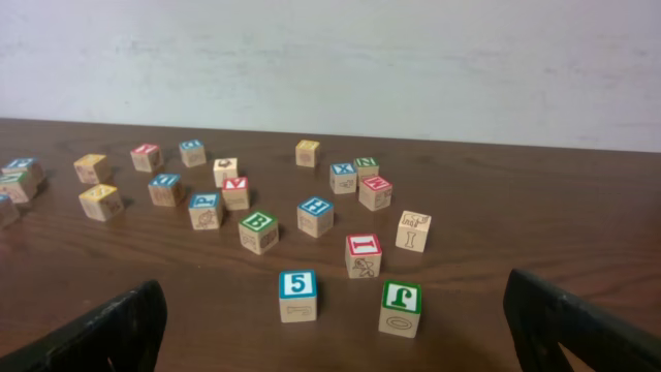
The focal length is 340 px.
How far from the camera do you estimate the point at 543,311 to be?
0.255 ft

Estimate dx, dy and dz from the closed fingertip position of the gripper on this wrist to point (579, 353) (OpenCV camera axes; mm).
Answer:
(51, -1, -28)

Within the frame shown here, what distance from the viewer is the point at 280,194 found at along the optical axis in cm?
44.7

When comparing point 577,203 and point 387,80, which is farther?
point 387,80

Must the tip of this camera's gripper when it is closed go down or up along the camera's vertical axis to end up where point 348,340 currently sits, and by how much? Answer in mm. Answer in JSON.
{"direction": "down", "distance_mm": 90}

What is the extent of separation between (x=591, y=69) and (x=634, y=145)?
0.17 m

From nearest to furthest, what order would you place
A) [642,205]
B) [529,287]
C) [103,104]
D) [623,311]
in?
1. [529,287]
2. [623,311]
3. [642,205]
4. [103,104]

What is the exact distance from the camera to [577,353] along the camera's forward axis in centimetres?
6.8

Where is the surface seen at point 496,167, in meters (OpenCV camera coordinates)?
(0.262, -0.025, 0.517)

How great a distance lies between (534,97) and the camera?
1.787 ft

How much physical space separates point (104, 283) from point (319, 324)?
208 millimetres

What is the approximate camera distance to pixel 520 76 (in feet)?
1.74

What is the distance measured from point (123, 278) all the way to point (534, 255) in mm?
416

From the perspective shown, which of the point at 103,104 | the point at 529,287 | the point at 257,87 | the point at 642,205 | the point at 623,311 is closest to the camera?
the point at 529,287

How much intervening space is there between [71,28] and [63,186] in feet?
1.01

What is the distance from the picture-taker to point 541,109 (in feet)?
1.81

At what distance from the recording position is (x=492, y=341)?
26.6 centimetres

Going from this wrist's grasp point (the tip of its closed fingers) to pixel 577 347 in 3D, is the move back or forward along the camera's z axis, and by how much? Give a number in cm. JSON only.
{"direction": "back", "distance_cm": 2.7}

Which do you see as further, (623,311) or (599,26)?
(599,26)

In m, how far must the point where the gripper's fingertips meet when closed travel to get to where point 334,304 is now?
0.21

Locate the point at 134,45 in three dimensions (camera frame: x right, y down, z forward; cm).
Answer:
(-33.5, -24.1, 57.8)

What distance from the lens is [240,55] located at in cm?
56.6

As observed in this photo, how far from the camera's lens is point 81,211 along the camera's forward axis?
1.347 ft

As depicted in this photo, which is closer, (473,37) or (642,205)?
(642,205)

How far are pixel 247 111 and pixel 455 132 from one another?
37.7 centimetres

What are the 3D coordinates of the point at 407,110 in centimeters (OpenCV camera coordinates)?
(13.9, -12.9, 58.0)

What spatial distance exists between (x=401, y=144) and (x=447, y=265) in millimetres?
292
